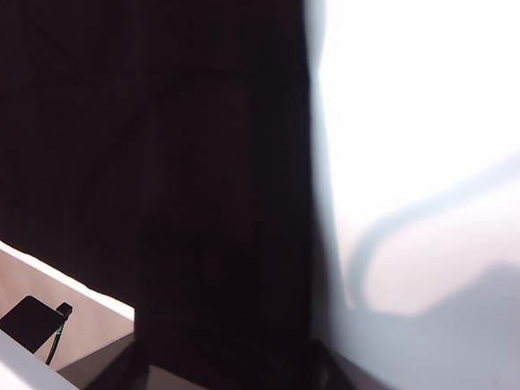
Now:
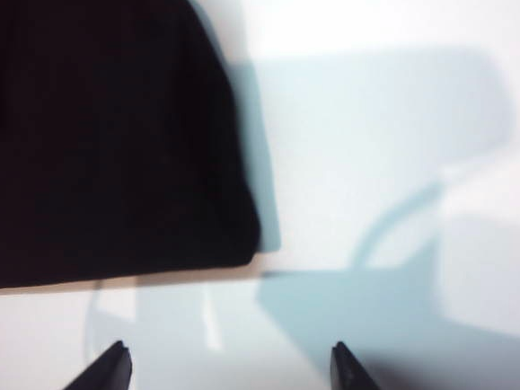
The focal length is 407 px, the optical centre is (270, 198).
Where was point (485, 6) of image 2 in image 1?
out of view
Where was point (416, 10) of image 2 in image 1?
out of view
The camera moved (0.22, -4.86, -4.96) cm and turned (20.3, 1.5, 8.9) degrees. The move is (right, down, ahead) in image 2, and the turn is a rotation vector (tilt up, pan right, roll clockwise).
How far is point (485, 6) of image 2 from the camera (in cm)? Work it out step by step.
Match in image 1: out of view, so can't triangulate
Depth by eye ≈ 9.3 cm
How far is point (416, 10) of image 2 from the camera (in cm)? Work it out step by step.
Match in image 1: out of view, so can't triangulate
Depth by eye ≈ 10.1 cm
